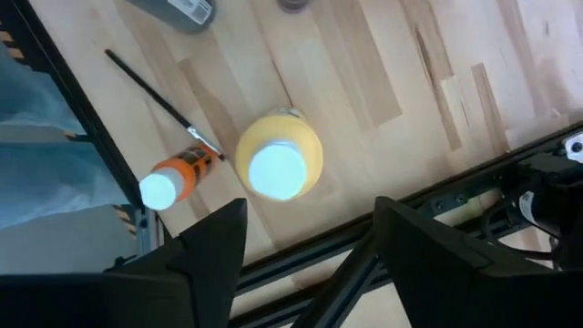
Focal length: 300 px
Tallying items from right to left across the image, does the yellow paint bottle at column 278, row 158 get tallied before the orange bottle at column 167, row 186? yes
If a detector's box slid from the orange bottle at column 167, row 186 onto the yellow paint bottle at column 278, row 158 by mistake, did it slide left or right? right
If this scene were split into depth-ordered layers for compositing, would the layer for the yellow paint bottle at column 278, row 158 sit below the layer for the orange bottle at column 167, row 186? no
